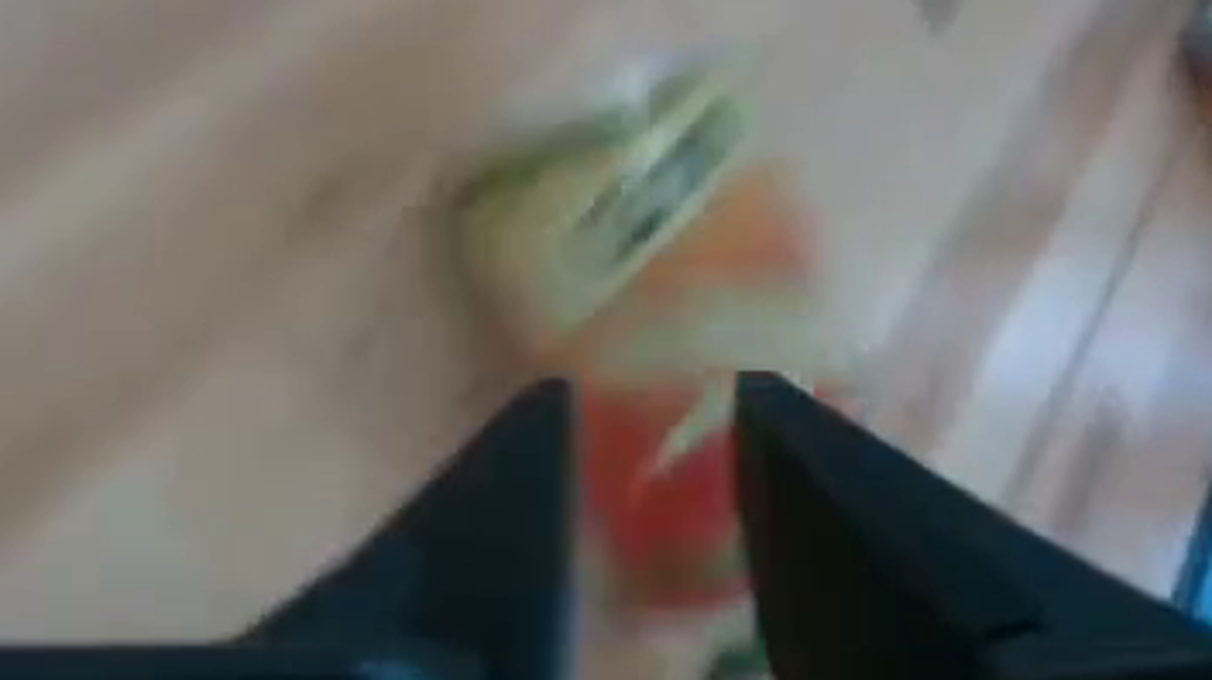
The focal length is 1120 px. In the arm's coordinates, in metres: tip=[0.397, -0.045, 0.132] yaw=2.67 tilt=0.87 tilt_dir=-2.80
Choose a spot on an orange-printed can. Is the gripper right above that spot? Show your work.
Orange-printed can: at (626, 214)
Where the gripper would land: (165, 463)
Gap right in the image ~ 0.073 m
Gap up in the image ~ 0.049 m
Image right, in the arm's axes = (cos(yaw), sin(yaw)) = (cos(2.67), sin(2.67)) = (-0.891, 0.454)
Image up, in the arm's axes = (-sin(yaw), cos(yaw)) = (-0.454, -0.891)
Move = gap right * image right + gap up * image up = 0.073 * (-0.891, 0.454) + 0.049 * (-0.454, -0.891) = (-0.087, -0.011) m
New position = tip + move = (0.397, -0.045) + (-0.087, -0.011) = (0.310, -0.056) m
Length of the move = sqrt((-0.087)**2 + (-0.011)**2) = 0.088 m
Lined up (within 0.02 m)? 0.088 >= 0.02, so no
